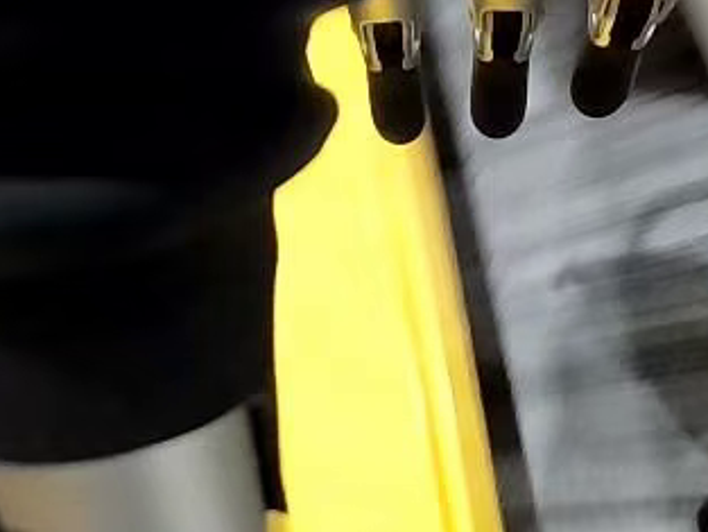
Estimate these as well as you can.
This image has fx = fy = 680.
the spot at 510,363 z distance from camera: 65 centimeters
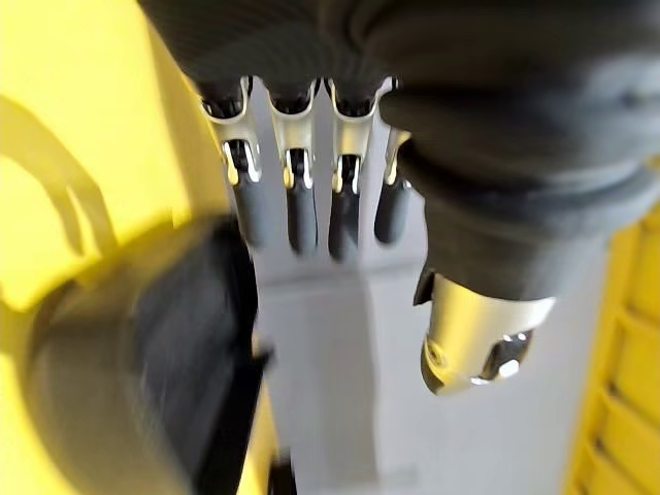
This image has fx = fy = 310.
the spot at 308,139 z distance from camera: 16 centimeters
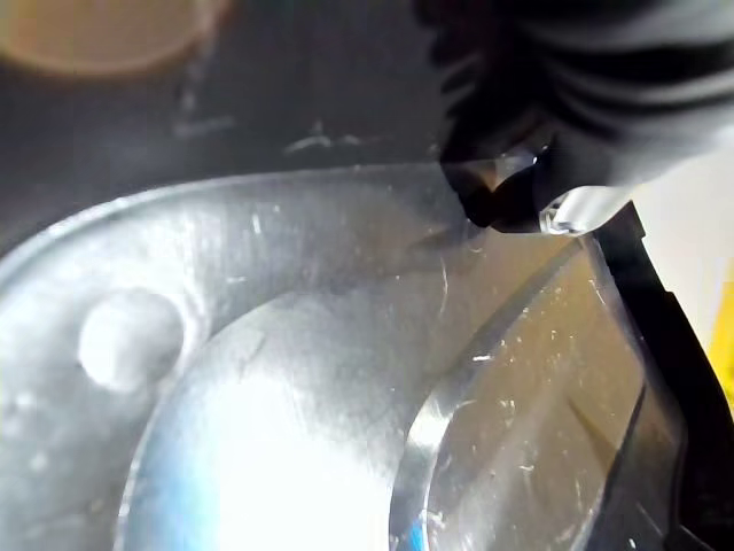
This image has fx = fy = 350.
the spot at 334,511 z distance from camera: 7 centimeters
